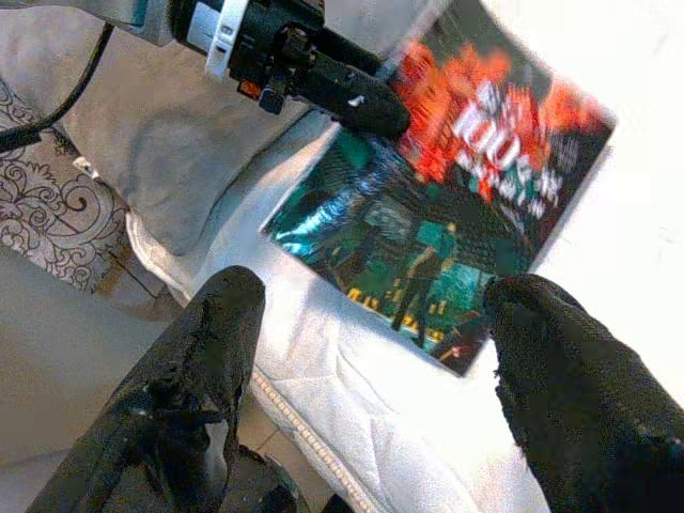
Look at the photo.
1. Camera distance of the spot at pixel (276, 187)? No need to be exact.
~36 centimeters.
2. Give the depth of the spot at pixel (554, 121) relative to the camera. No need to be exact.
~28 centimeters.
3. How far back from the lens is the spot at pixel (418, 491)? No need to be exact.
~22 centimeters.
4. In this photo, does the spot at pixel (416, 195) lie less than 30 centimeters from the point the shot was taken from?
Yes.
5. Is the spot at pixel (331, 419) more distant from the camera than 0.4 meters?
No.
